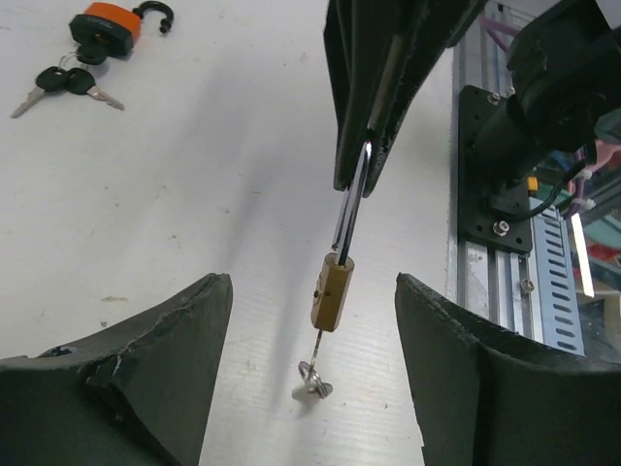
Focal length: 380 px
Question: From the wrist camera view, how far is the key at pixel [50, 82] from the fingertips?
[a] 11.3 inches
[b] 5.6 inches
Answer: a

